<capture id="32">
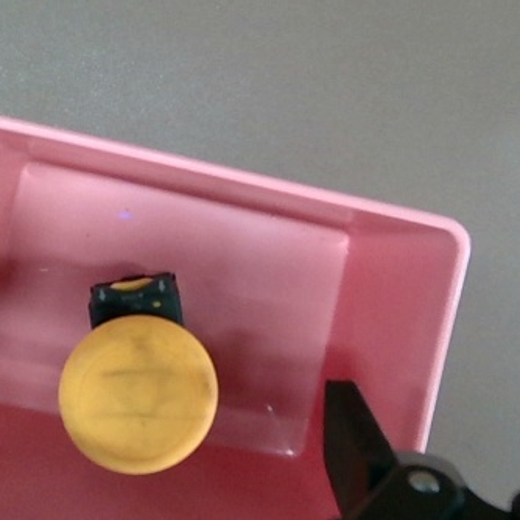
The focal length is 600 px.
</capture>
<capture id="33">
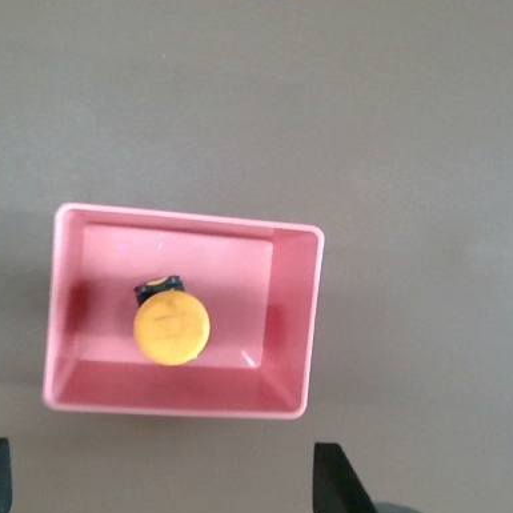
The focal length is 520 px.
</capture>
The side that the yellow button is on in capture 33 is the left.
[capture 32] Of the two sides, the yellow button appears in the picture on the left.
